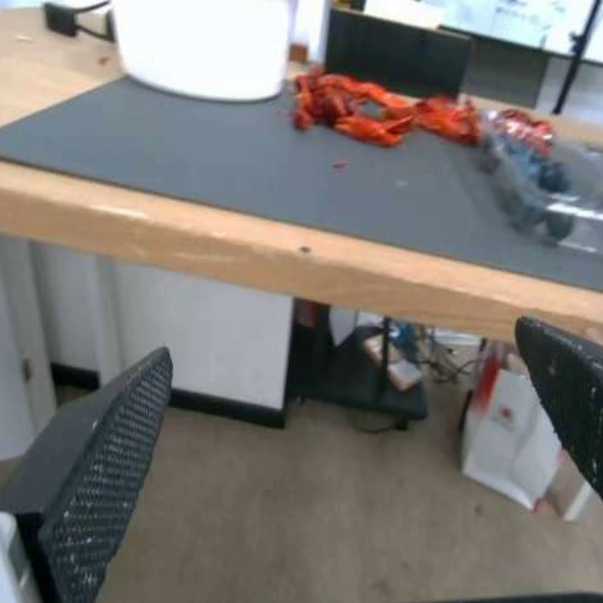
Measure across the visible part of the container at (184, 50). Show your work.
True size ≈ 18.3 cm
Edges: (119, 50), (288, 50)
Size in the image = 288 − 119 = 169 px
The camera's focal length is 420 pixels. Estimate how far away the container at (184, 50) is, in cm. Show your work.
Distance = focal length × true size / size in the image = 420 × 18.3 / 169 = 45.5 cm
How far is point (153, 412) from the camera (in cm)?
10.7
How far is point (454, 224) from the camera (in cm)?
30.0
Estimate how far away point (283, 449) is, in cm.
115.0
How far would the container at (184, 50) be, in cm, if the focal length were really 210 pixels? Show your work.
Distance = focal length × true size / size in the image = 210 × 18.3 / 169 = 22.7 cm
